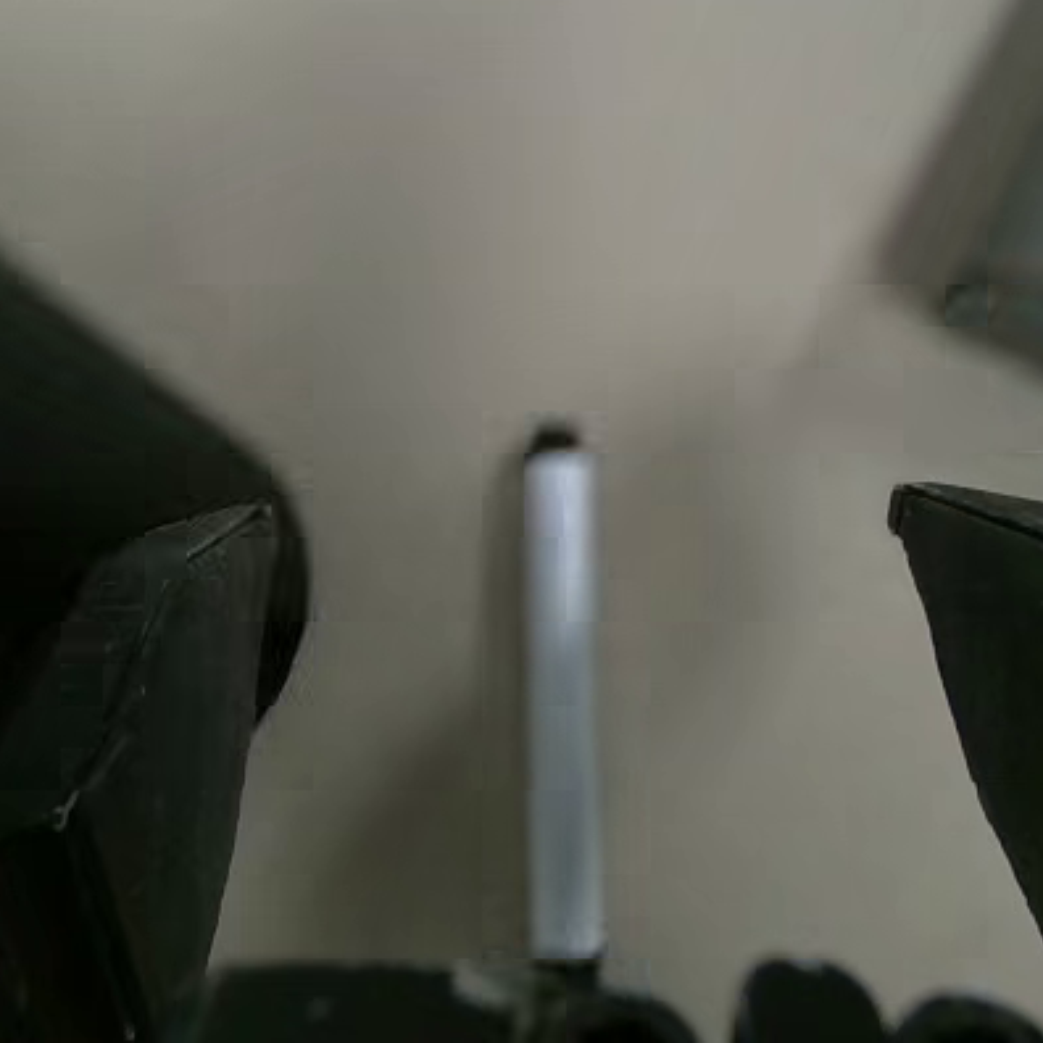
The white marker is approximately 1.0 centimeters in width.
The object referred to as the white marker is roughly 7.5 centimeters long.
